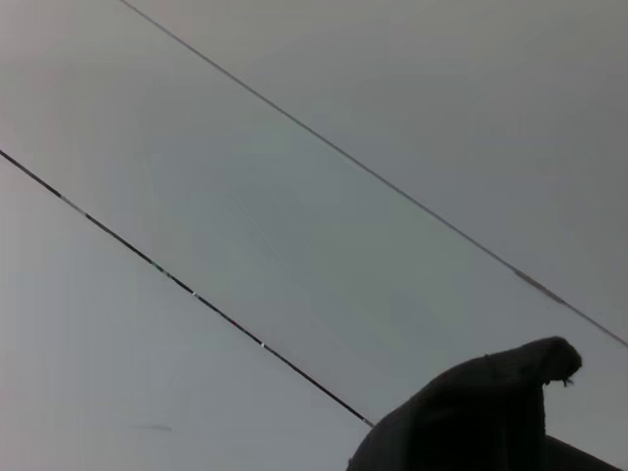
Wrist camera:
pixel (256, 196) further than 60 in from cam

No.

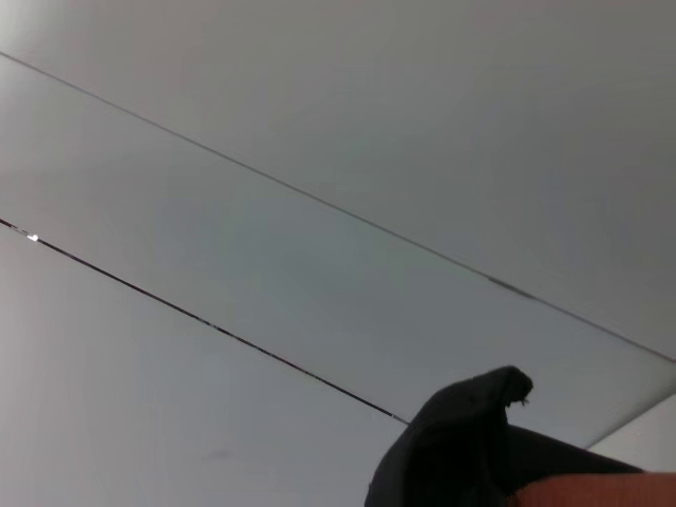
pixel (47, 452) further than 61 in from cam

No.

